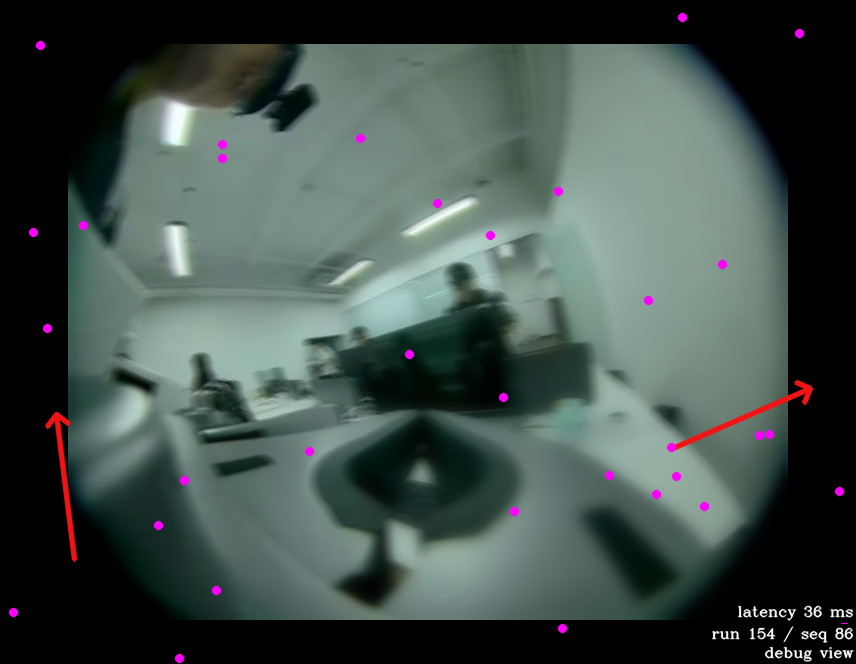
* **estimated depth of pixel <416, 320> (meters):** 3.5
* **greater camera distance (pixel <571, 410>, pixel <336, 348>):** pixel <336, 348>
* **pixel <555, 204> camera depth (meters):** 1.6
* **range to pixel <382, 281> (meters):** 3.8
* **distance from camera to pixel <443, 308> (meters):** 3.2
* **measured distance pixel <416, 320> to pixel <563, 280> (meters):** 2.8
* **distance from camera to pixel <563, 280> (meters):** 2.3
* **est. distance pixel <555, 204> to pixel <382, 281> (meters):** 3.6
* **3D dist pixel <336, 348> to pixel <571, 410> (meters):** 5.4
